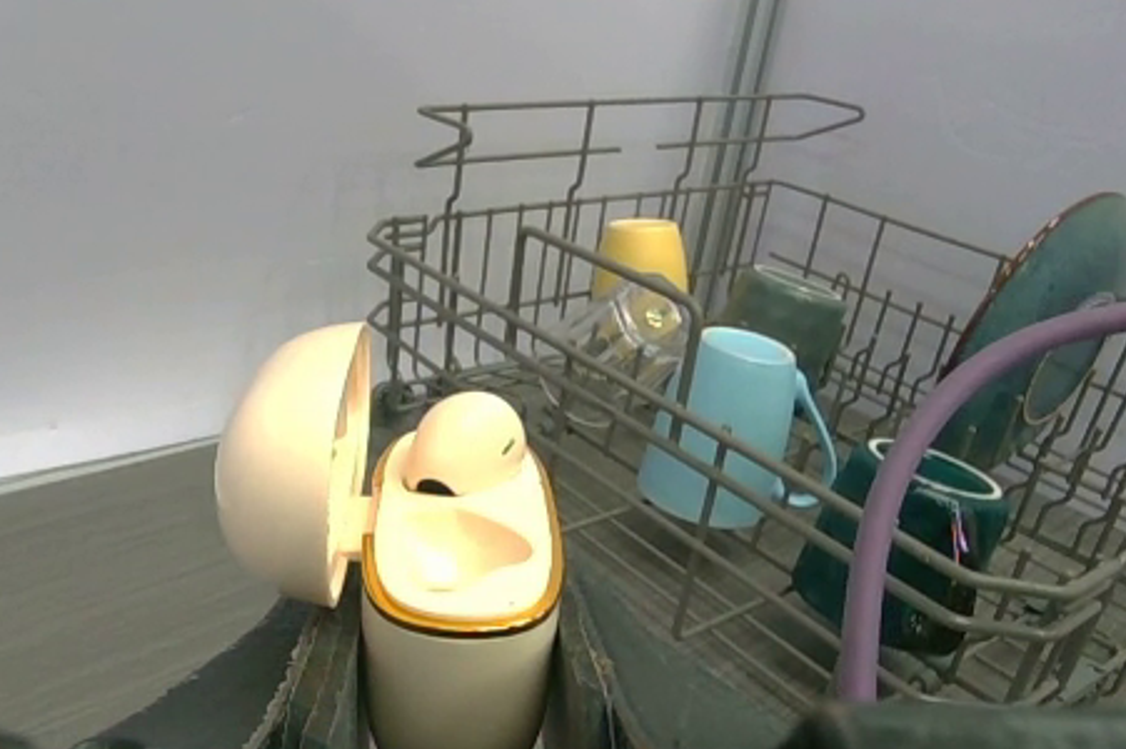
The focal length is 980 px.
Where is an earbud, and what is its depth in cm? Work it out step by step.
Position in the image: (468, 448)
Edges: (410, 444), (525, 444)
Span in the image = 525 - 410 = 115 px
Real span ≈ 1.5 cm
Distance from the camera = focal length * real span / span in the image = 980 * 1.5 / 115 = 12.8 cm
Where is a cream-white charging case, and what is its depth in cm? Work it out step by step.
Position in the image: (463, 572)
Edges: (273, 355), (541, 719)
Span in the image = sqrt((541 - 273)^2 + (719 - 355)^2) = 452 px
Real span ≈ 5.1 cm
Distance from the camera = focal length * real span / span in the image = 980 * 5.1 / 452 = 11.1 cm
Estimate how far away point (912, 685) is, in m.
0.486
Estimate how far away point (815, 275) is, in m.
0.930
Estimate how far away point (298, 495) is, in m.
0.097
